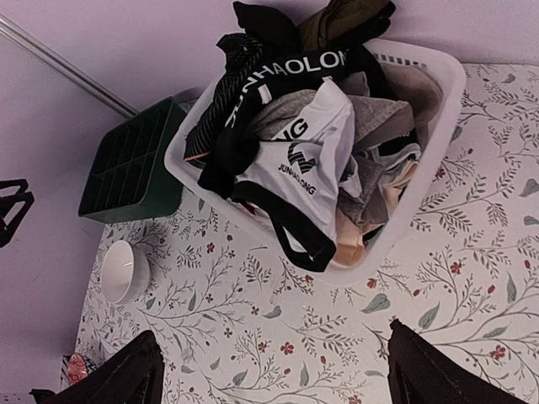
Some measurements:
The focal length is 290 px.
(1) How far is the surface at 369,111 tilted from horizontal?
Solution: 31°
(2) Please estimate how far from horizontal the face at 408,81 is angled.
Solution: 44°
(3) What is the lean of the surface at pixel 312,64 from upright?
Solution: 39°
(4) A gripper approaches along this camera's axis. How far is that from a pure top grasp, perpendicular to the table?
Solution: 38°
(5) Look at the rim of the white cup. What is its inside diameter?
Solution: 11.2 centimeters
